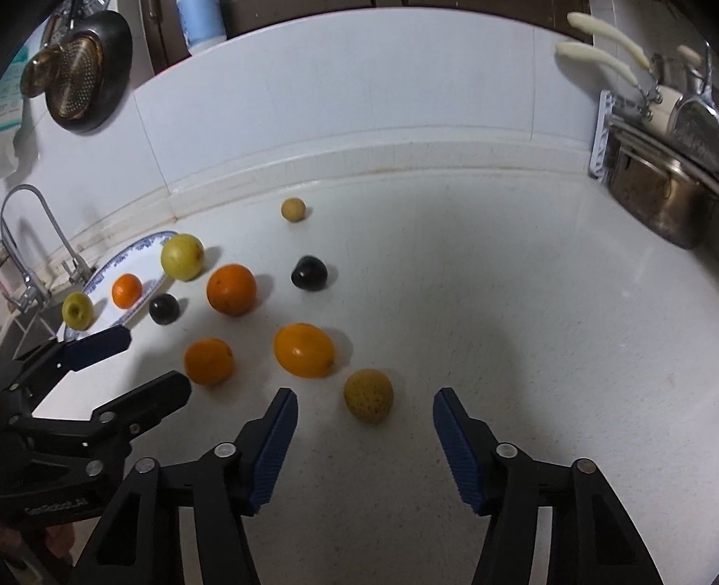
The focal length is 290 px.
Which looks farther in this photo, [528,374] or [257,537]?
[528,374]

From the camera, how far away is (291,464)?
132mm

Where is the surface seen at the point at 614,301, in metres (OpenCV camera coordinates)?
(0.213, 0.002, 0.174)

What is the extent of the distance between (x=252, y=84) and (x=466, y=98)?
0.29 meters

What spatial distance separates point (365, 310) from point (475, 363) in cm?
8.4

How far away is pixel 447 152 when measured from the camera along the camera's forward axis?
0.36 m

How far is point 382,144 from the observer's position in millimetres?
360

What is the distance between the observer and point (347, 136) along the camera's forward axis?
361mm

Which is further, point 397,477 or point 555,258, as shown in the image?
point 555,258

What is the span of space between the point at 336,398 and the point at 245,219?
10.89 inches

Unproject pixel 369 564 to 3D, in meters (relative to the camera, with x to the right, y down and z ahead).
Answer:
(0.004, 0.122, 0.089)

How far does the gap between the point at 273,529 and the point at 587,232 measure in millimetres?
378

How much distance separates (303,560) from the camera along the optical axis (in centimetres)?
9.2

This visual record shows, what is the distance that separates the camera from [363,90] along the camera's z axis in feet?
1.03

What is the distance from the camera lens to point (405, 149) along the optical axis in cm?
36.3

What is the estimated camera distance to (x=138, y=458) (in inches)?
5.22

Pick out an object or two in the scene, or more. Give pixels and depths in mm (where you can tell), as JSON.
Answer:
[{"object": "pan", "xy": [78, 74]}, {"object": "bumpy tan fruit", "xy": [368, 395], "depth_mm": 136}]

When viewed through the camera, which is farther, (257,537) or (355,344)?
(355,344)
